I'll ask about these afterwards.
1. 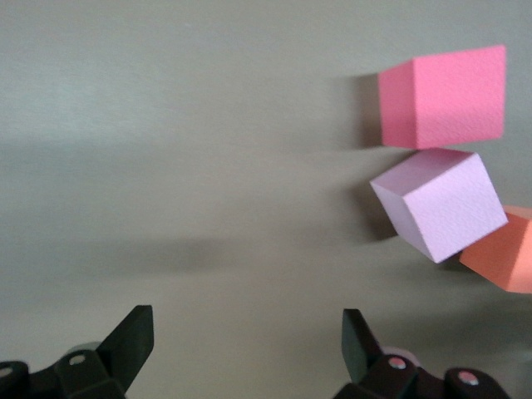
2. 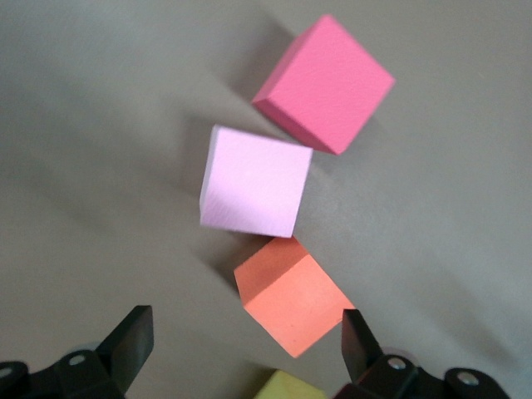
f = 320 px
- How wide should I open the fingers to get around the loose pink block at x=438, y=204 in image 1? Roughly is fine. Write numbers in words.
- eight centimetres
